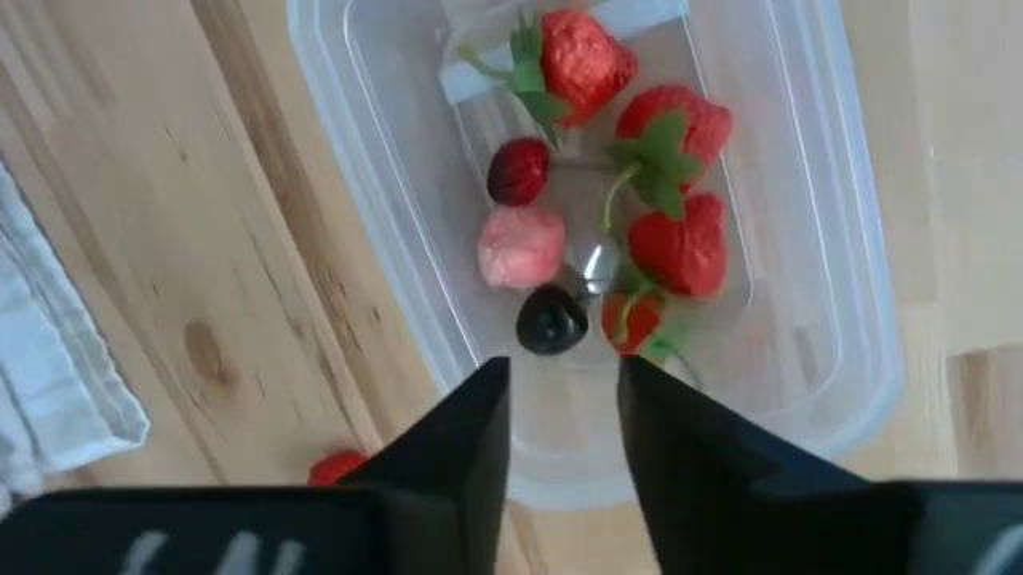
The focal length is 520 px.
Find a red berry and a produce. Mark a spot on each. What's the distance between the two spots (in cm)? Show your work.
Red berry: pixel (517, 178), depth ~ 16.9 cm
Produce: pixel (520, 248), depth ~ 17.0 cm
Gap across the image ~ 2.3 cm
Depth gap = 17.0 - 16.9 = 0.1 cm
Distance = sqrt(gap across the image**2 + depth gap**2) = sqrt(2.3**2 + 0.1**2) = 2.3 cm
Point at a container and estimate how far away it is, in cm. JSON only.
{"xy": [793, 352], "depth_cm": 19.0}
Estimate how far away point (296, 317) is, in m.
0.218
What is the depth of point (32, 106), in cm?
20.6
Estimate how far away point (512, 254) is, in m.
0.171
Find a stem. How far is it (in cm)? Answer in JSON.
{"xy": [633, 168], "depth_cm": 15.5}
